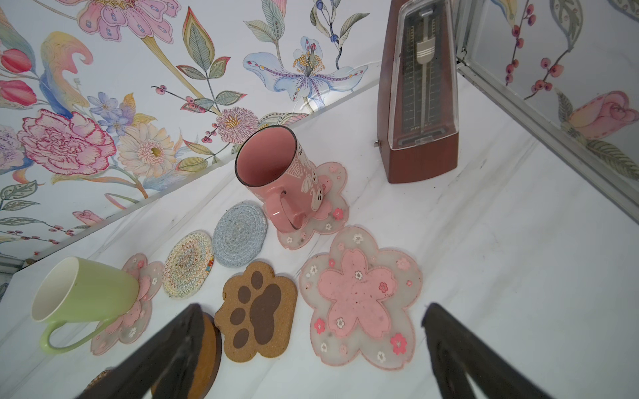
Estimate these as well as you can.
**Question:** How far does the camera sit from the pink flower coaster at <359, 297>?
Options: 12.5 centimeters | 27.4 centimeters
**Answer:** 27.4 centimeters

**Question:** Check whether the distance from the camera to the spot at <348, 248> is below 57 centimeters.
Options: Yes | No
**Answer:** Yes

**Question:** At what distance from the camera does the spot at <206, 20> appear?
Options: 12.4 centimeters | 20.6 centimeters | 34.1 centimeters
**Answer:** 34.1 centimeters

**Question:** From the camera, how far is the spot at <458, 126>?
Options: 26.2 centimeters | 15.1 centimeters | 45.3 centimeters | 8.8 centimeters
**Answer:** 26.2 centimeters

